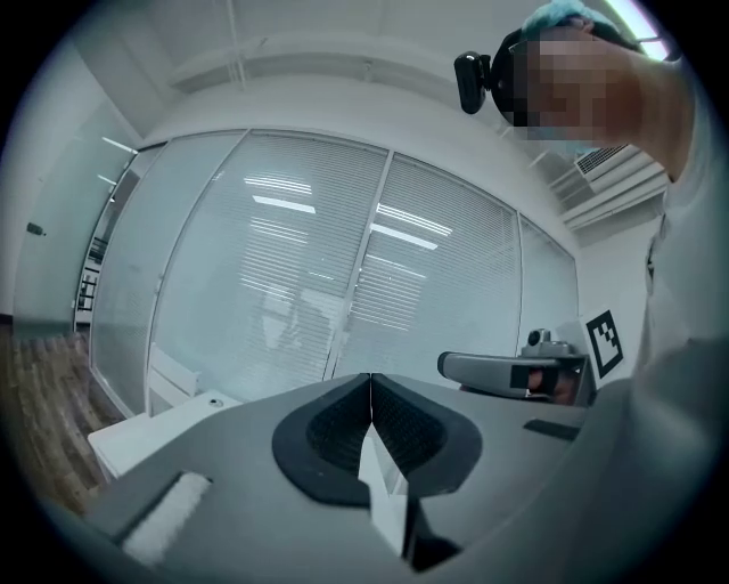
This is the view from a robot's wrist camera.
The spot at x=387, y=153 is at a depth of 0.952 m.
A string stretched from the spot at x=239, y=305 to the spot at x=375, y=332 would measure 0.667 m.
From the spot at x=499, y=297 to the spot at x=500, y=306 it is 0.057 m.
